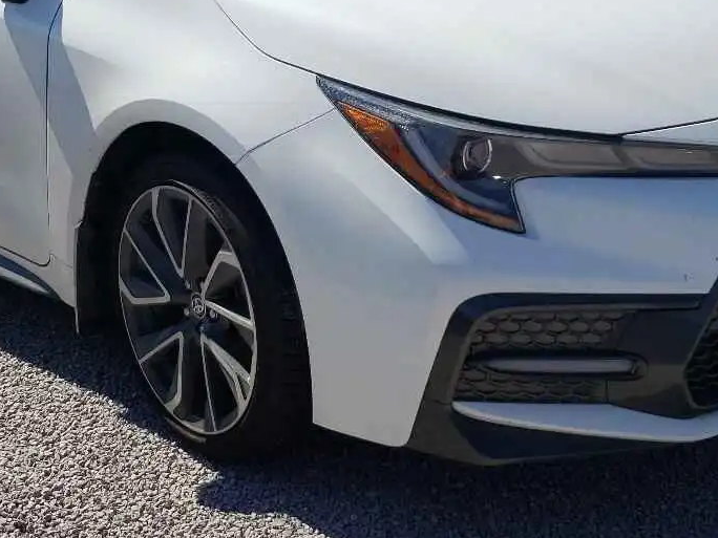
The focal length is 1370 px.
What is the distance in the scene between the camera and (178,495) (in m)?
3.11

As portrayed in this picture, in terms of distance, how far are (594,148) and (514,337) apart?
0.39 metres

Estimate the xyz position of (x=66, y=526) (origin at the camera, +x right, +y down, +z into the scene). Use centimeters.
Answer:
(-63, 55, 299)

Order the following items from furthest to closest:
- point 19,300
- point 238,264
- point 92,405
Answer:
1. point 19,300
2. point 92,405
3. point 238,264

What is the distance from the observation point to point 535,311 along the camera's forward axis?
2.59 metres

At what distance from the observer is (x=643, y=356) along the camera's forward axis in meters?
2.65

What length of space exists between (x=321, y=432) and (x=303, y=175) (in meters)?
0.79

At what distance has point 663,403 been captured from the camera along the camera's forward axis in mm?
2694

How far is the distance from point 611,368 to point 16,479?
140 cm

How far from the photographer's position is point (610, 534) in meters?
2.96

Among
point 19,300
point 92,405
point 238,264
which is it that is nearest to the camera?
point 238,264

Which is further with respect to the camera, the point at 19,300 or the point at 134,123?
the point at 19,300

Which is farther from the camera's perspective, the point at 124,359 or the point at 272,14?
the point at 124,359

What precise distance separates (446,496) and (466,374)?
0.54 metres

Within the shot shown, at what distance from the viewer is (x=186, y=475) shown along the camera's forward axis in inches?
126

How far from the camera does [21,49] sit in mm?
3353

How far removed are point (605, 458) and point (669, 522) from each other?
0.30 m

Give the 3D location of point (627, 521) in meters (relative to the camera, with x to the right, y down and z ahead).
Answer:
(0.57, 0.54, 3.00)

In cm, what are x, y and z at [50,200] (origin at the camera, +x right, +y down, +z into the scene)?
(-76, -17, 337)

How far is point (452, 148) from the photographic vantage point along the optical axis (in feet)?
8.59

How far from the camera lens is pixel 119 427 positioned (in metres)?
3.43

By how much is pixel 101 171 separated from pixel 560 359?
1209 mm
